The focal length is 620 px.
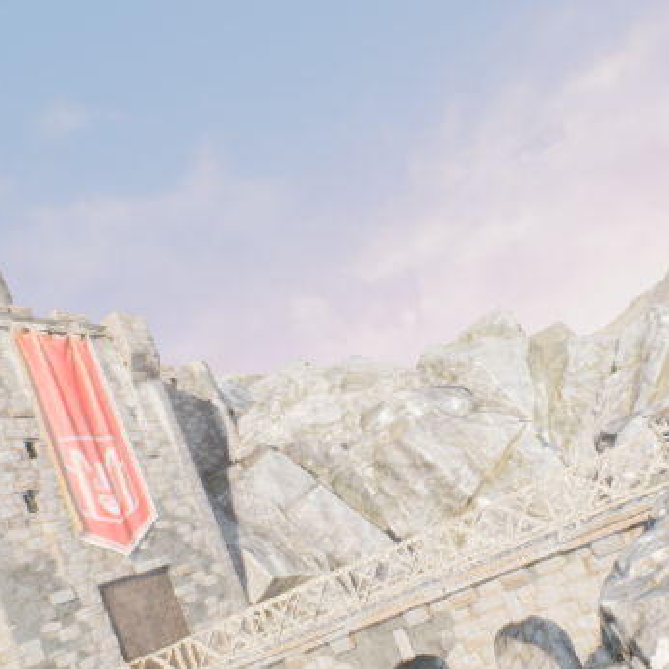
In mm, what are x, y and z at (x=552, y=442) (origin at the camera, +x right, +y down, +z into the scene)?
(11624, 5798, 31003)

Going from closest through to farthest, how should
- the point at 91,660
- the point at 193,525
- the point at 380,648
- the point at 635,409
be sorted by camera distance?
the point at 380,648
the point at 91,660
the point at 193,525
the point at 635,409

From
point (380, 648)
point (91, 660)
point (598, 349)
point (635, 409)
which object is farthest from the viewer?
point (598, 349)

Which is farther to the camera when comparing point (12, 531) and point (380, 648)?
point (12, 531)

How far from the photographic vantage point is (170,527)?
24.4 metres

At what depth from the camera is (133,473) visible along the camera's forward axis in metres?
24.4

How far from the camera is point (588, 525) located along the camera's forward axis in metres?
11.9

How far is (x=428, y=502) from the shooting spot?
102 feet

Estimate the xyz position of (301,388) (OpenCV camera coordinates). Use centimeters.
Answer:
(-175, 349, 3742)

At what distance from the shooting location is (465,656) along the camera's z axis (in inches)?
524

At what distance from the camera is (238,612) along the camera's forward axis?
24.4 metres

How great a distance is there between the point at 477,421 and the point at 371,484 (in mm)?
6796

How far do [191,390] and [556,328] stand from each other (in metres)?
25.4

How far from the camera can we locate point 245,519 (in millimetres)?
29397

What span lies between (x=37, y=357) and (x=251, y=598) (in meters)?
12.5

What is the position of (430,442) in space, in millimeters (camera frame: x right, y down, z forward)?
(5297, 5965, 32447)

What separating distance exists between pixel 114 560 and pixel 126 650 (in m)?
3.09

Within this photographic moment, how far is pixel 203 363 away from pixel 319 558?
13.1m

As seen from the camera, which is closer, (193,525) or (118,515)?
(118,515)

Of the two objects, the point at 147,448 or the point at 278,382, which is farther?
the point at 278,382

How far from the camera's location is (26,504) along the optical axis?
20.7 m

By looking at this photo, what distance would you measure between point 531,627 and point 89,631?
547 inches

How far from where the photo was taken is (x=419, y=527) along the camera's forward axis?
3040 centimetres
